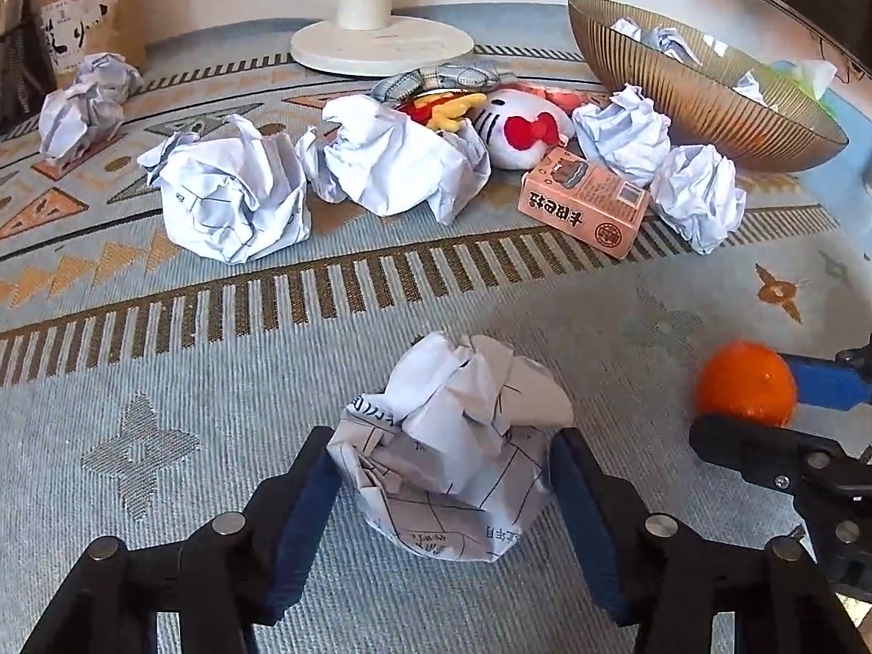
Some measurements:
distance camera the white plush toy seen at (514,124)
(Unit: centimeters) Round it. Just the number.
20
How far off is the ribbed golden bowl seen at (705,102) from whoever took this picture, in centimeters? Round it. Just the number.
22
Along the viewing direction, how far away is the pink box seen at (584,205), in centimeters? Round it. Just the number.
19
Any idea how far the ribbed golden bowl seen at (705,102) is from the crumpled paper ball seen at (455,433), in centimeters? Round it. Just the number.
26
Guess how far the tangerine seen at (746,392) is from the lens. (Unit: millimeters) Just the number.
122
